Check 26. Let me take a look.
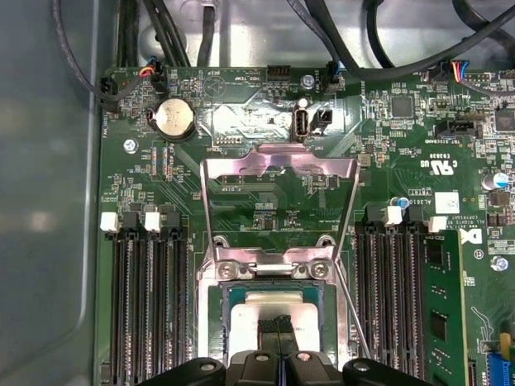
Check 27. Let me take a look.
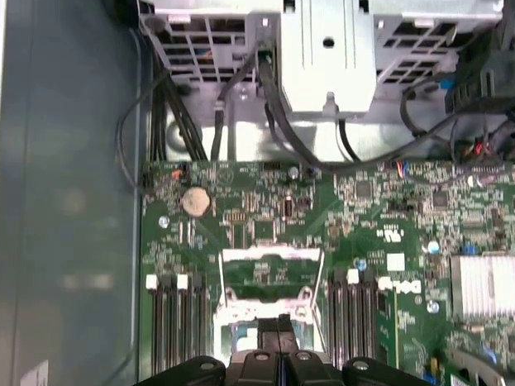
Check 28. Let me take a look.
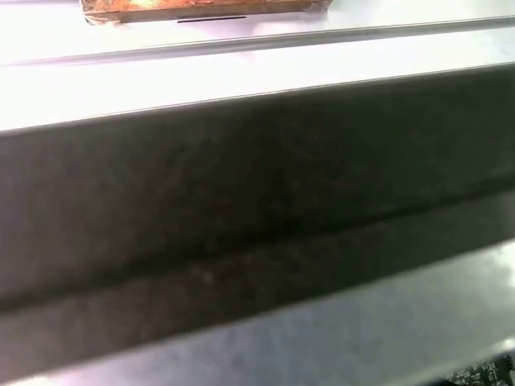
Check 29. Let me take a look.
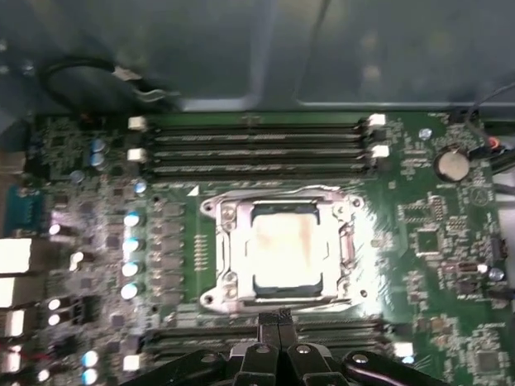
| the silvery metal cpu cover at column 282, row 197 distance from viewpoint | 20.5 cm |
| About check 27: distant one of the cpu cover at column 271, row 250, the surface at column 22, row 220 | the cpu cover at column 271, row 250 |
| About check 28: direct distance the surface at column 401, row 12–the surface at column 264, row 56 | 11.6 cm |
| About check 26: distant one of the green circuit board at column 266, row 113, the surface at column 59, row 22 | the green circuit board at column 266, row 113 |
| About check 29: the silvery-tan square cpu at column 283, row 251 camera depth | 19.4 cm |
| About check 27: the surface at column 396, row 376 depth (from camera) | 9.3 cm |
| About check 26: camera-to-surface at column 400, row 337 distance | 16.3 cm |
